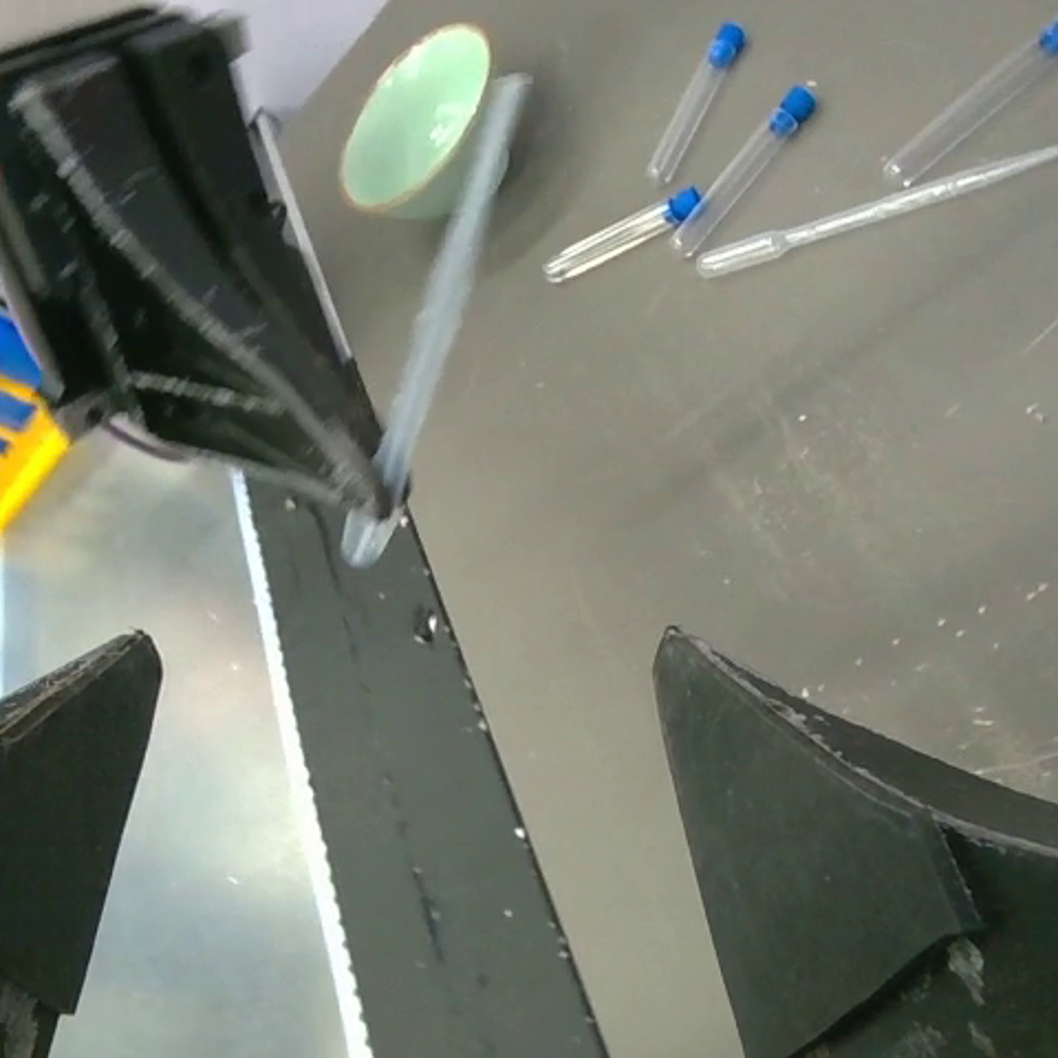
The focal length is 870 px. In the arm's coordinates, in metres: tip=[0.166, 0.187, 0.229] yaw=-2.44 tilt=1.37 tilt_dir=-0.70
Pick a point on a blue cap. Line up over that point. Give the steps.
Blue cap: at (728, 42)
Going straight down, the gripper lands at: (810, 799)
Gap right in the picture ≈ 0.032 m (measured parallel to the ground, though from here the point appears left of the landing spot)
Gap up in the picture ≈ 0.355 m
Picture right, in the arm's axes = (cos(yaw), sin(yaw)) = (cos(-2.44), sin(-2.44)) = (-0.764, -0.645)
Picture up, in the arm's axes = (-sin(yaw), cos(yaw)) = (0.645, -0.764)
Move = gap right × picture right + gap up × picture up = 0.032 × (-0.764, -0.645) + 0.355 × (0.645, -0.764) = (0.205, -0.292) m
Target = tip + move = (0.166, 0.187) + (0.205, -0.292) = (0.371, -0.105) m
Distance to move = √(0.205² + (-0.292)²) = 0.357 m
Already lined up (within 0.02 m)? 0.357 ≥ 0.02, so no
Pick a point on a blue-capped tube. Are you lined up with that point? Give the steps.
Blue-capped tube: at (796, 109)
Going straight down, the gripper lands at: (810, 799)
Gap right in the picture ≈ 0.053 m
Gap up in the picture ≈ 0.294 m
Picture right, in the arm's axes = (cos(yaw), sin(yaw)) = (cos(-2.44), sin(-2.44)) = (-0.764, -0.645)
Picture up, in the arm's axes = (-sin(yaw), cos(yaw)) = (0.645, -0.764)
Move = gap right × picture right + gap up × picture up = 0.053 × (-0.764, -0.645) + 0.294 × (0.645, -0.764) = (0.149, -0.259) m
Target = tip + move = (0.166, 0.187) + (0.149, -0.259) = (0.315, -0.072) m
Distance to move = √(0.149² + (-0.259)²) = 0.299 m
Lined up (within 0.02 m)? 0.299 ≥ 0.02, so no
